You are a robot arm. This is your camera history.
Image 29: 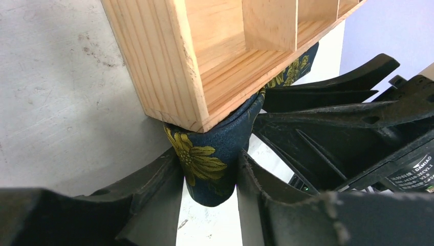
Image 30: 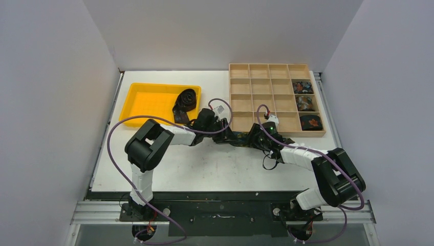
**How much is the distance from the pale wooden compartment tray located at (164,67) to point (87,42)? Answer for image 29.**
4.0 centimeters

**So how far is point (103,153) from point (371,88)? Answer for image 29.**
21.6 centimeters

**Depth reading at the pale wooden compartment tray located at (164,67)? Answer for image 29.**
9.8 centimeters

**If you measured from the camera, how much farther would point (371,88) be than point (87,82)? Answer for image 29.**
8.6 centimeters

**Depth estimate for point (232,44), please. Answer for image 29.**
18.1 centimeters

